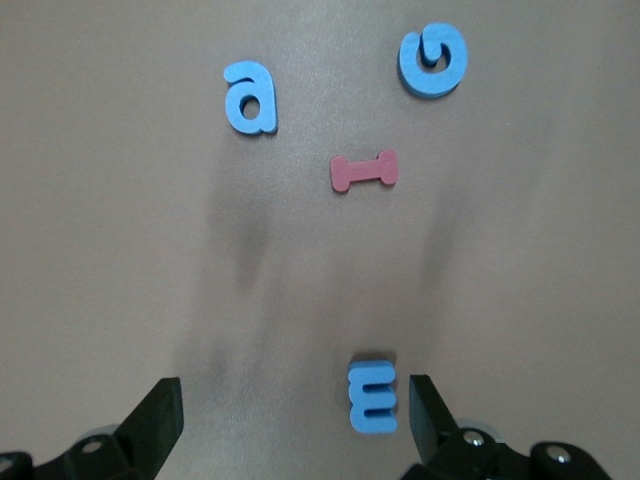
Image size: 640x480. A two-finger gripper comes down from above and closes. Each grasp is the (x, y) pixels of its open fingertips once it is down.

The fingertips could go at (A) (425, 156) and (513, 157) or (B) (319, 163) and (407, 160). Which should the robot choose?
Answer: B

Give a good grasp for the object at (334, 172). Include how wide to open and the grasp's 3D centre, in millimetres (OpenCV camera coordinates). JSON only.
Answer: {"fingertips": [[306, 130], [414, 215]], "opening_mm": 67, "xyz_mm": [19, -33, 189]}

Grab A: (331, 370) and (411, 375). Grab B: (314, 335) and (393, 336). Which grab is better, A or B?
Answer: A

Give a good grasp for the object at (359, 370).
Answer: [[328, 396], [415, 392]]

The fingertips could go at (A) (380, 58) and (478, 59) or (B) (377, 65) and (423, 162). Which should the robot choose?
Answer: A

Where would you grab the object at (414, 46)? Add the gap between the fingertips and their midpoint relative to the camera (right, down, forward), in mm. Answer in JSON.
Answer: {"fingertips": [[384, 25], [473, 101]], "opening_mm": 55, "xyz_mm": [51, -84, 182]}

